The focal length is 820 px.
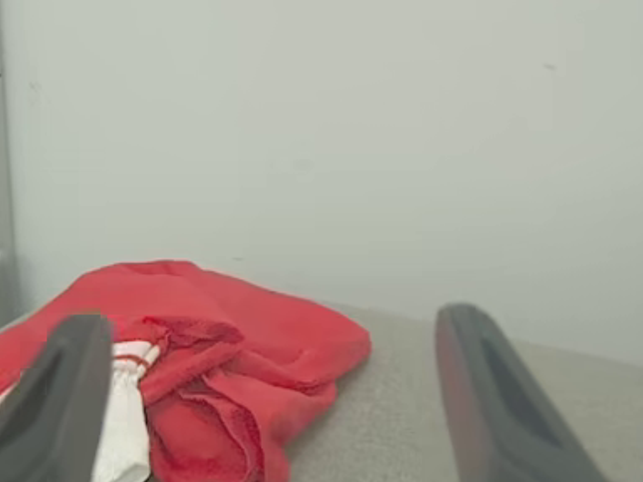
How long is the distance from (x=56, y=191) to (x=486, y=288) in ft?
1.512

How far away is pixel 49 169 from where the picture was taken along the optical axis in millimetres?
870

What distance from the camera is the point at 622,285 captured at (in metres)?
0.712

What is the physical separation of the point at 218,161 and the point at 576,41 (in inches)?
13.57

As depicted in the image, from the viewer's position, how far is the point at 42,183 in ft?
2.881

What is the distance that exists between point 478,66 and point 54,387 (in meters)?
0.653

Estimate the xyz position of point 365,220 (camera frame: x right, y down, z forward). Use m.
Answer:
(0.043, -0.020, 0.773)

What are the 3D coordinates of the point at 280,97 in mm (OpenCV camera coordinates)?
(-36, -132, 765)

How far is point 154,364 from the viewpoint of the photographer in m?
0.378

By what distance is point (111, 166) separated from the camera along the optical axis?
2.768 feet

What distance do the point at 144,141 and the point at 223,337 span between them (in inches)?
18.70

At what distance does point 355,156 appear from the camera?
75.7 cm

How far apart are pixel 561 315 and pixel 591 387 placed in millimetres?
265

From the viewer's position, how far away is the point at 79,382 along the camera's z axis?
9.2cm

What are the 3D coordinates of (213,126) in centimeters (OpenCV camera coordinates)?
(-10.2, -11.0, 79.5)

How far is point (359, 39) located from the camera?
727mm

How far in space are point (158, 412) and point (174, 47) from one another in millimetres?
496

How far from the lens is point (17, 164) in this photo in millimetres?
883
